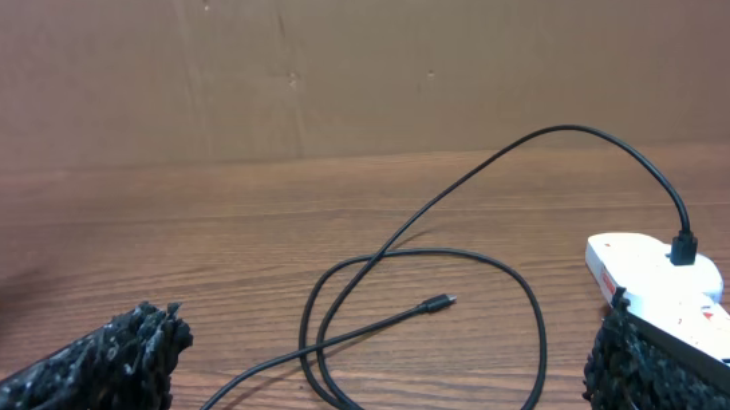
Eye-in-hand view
- What lateral correction lines the TCP up with the black connector at <682, 256>? Report lengths in centimetres. No need to be exact.
- 19 centimeters right
- Tell me whether the jaws would still fall short of the black connector at <682, 256> once pushed 40 centimeters along their axis. True or false?
- False
